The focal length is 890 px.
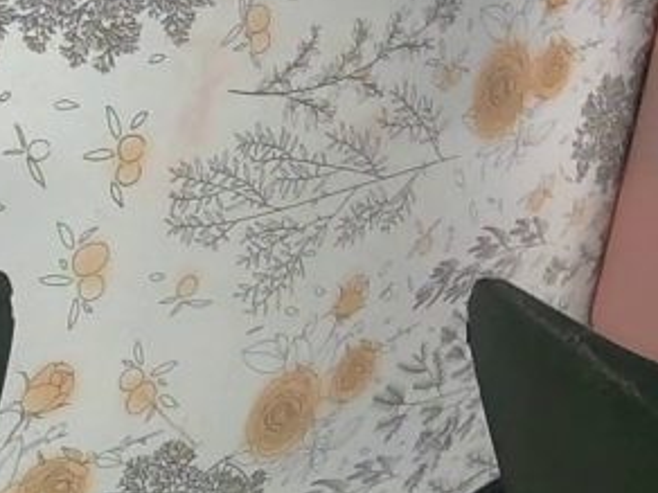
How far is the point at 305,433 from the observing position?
0.383 metres

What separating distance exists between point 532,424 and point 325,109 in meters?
0.215

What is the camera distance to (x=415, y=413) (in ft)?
1.453

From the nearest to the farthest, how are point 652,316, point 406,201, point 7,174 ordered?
1. point 7,174
2. point 406,201
3. point 652,316

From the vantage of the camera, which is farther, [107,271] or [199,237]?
[199,237]

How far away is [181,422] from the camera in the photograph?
32.5cm

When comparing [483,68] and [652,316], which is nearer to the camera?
[483,68]

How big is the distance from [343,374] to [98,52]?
193mm

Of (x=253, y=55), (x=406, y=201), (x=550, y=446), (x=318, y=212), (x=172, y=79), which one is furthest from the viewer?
(x=406, y=201)

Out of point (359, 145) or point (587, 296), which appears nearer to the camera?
point (359, 145)

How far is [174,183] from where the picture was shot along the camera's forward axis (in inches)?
11.19

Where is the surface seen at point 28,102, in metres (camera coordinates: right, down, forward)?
(-0.083, -0.040, 0.236)

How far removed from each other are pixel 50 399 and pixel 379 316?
0.161 meters

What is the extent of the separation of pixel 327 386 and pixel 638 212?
0.755 ft

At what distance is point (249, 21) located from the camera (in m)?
0.283

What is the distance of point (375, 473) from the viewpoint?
43.5 centimetres

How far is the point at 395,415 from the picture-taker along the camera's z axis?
1.415 ft

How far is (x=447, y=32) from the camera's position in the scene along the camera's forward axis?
0.360 meters

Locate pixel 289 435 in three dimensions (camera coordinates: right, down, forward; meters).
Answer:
(-0.017, 0.079, 0.376)

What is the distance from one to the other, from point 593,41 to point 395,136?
0.484 ft

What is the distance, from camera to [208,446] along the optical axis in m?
0.340

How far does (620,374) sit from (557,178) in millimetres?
374

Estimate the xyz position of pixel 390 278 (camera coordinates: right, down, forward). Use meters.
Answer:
(0.026, 0.013, 0.390)
